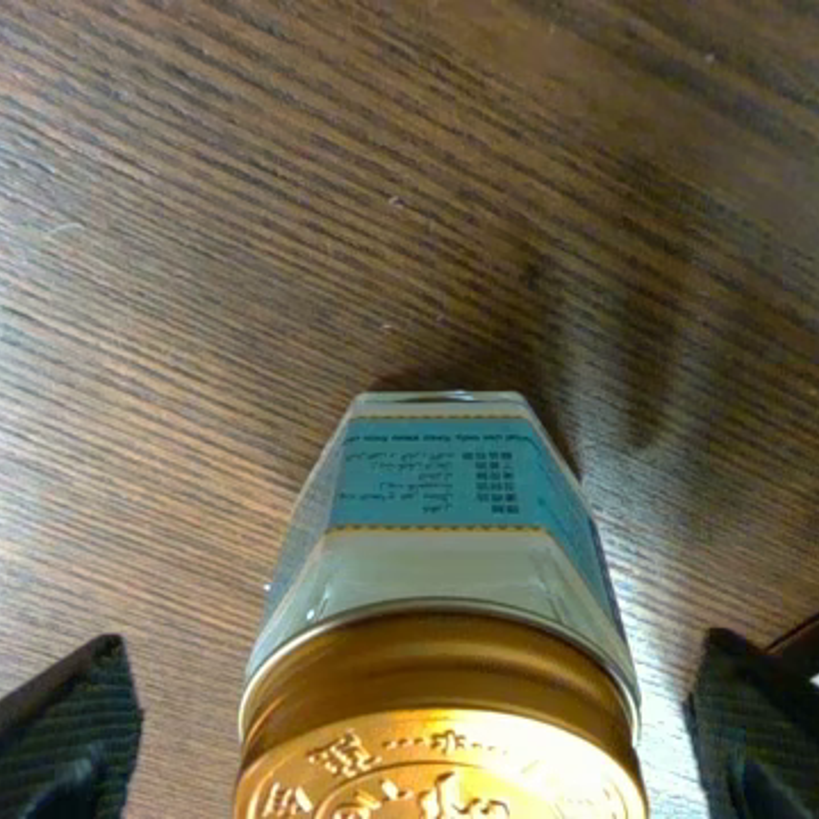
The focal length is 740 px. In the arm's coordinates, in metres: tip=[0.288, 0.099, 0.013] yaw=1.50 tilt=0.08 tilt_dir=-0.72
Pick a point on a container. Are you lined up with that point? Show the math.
Container: at (442, 697)
Where the gripper would land: (425, 545)
Error right in the image ≈ 0.004 m
Error up in the image ≈ 0.019 m (measured parallel to the ground, though from here the point appears below the landing spot)
Image right, in the arm's axes = (cos(yaw), sin(yaw)) = (cos(1.50), sin(1.50)) = (0.071, 0.997)
Image up, in the arm's axes = (-sin(yaw), cos(yaw)) = (-0.997, 0.071)
Move = error right * image right + error up * image up = 0.004 * (0.071, 0.997) + 0.019 * (-0.997, 0.071) = (-0.019, 0.005) m
New position = tip + move = (0.288, 0.099) + (-0.019, 0.005) = (0.269, 0.104) m
Distance to move = sqrt((-0.019)^2 + 0.005^2) = 0.01965 m
Lined up (within 0.02 m)? 0.01965 < 0.02, so yes
